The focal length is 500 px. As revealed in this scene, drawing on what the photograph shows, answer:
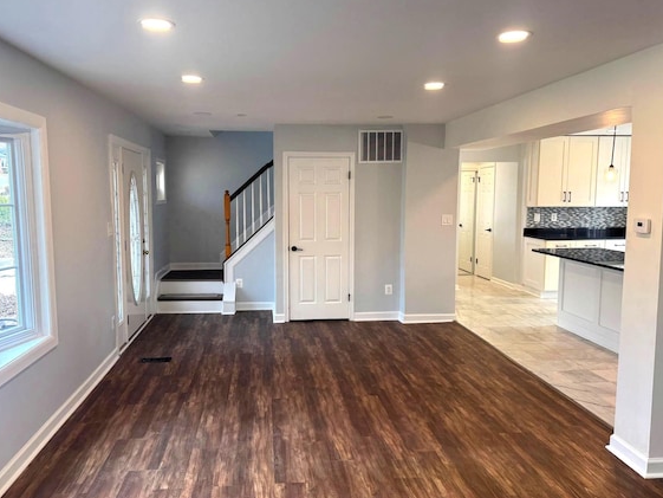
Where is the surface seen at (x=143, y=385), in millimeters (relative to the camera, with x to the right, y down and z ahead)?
(-1546, 1118, 4078)

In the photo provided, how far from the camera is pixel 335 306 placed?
6.25 metres

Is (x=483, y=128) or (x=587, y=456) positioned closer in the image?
(x=587, y=456)

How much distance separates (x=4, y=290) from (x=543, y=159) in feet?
23.0

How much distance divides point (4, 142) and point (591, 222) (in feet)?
25.7

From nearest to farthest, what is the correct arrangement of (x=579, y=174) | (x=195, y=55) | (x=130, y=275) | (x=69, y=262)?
(x=195, y=55) → (x=69, y=262) → (x=130, y=275) → (x=579, y=174)

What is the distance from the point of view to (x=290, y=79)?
3.46 meters

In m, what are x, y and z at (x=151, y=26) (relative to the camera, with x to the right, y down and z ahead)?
(-0.84, -1.04, 2.33)

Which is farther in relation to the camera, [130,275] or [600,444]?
[130,275]

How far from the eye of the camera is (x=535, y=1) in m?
2.06

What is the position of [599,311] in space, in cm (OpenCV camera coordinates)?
(278, 65, 532)

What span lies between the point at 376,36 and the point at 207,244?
19.3 ft

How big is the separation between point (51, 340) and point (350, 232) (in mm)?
3683

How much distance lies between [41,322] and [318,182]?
359 cm

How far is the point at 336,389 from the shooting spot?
4.07 meters

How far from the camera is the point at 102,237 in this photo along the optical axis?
4.20 meters

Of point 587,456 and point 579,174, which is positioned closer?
point 587,456

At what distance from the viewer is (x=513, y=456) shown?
3071 millimetres

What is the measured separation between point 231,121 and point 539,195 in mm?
4759

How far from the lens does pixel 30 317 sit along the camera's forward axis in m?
3.08

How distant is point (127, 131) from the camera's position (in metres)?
5.09

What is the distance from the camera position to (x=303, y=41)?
8.47 ft

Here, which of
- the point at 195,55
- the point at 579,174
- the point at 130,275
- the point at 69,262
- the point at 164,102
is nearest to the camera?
the point at 195,55
